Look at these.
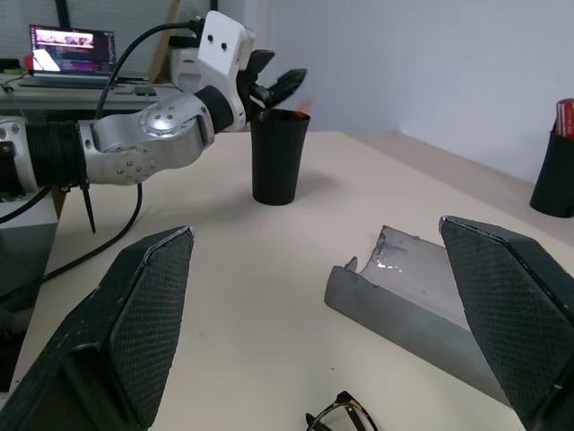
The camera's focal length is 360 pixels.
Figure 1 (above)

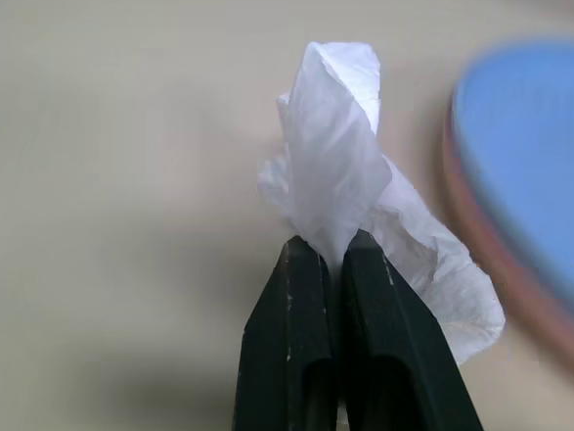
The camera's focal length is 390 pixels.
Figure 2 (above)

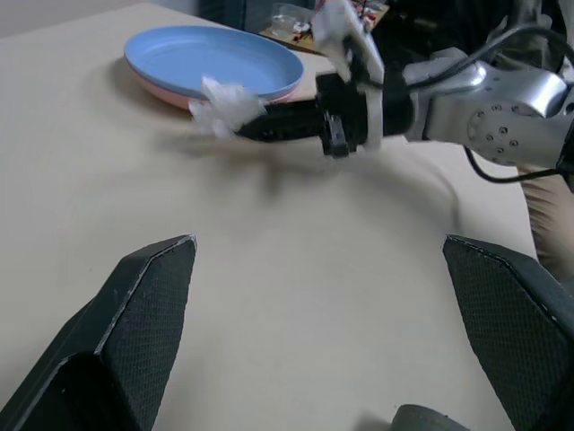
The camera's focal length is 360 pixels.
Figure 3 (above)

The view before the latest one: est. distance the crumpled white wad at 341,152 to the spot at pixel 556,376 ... 98mm
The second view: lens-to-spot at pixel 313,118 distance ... 79mm
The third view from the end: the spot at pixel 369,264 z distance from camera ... 369mm
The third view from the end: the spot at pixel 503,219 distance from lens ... 516mm
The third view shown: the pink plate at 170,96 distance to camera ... 336mm
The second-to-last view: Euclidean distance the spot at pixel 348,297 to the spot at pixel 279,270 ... 14mm
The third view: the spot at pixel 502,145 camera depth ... 266mm
